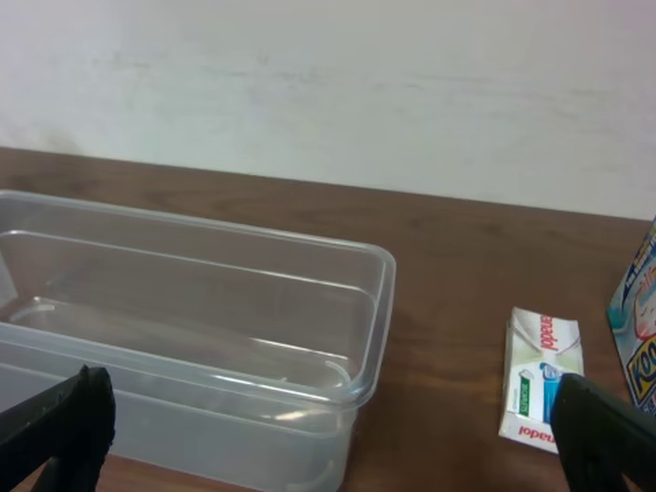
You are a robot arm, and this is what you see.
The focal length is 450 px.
Operator: Which way should the end effector shift to line up with the container located at (228, 315), left or right?
Robot: left
Operator: Along the approach direction, how far is the container located at (228, 315) past the fingertips? I need it in mm. A rough figure will do. Number only.
Robot: 221
